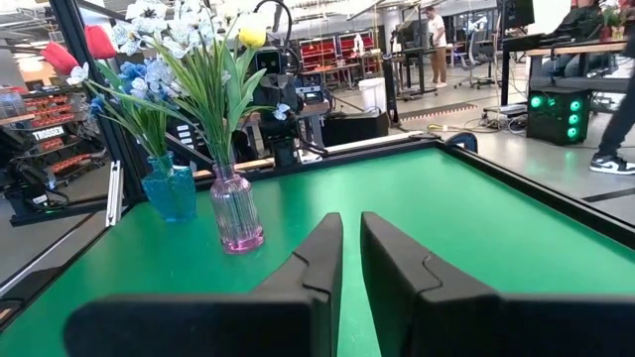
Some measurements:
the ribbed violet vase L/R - left
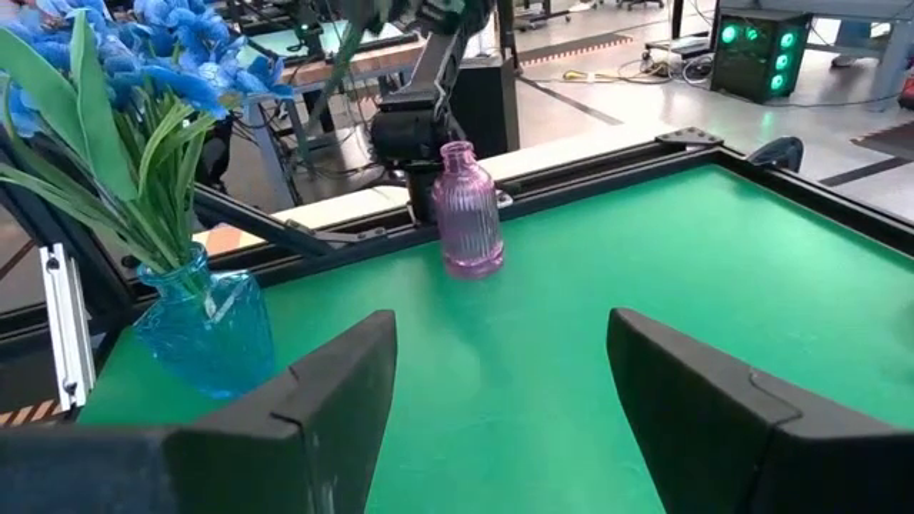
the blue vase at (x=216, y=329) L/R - left
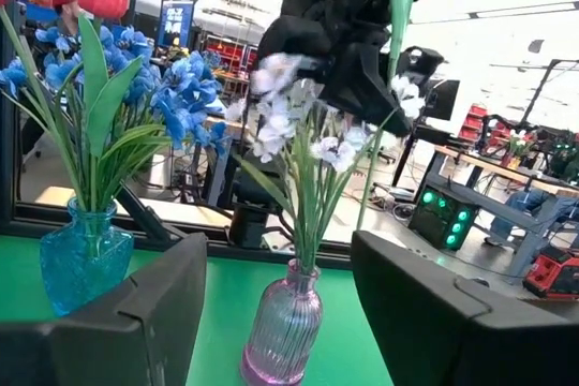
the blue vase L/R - left
